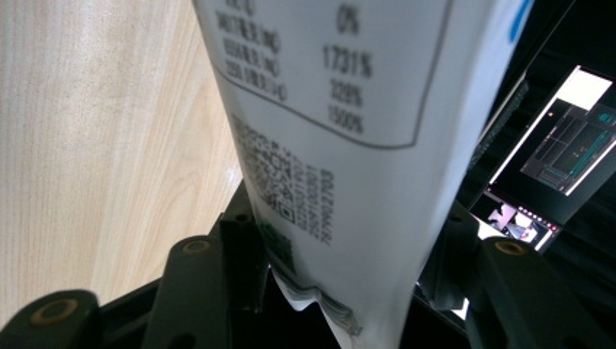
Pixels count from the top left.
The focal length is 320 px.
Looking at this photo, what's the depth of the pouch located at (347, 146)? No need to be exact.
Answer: Its depth is about 5 cm.
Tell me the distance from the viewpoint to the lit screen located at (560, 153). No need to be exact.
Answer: Roughly 111 cm from the viewpoint.
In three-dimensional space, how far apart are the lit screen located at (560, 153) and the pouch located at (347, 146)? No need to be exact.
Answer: Looks like 138 cm.
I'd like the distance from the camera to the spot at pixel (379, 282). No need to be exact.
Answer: 7 cm or so.
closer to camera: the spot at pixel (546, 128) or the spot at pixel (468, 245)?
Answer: The closer one is the spot at pixel (468, 245).
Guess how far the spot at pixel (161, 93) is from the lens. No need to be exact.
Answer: The camera is 20 cm from the spot at pixel (161, 93).
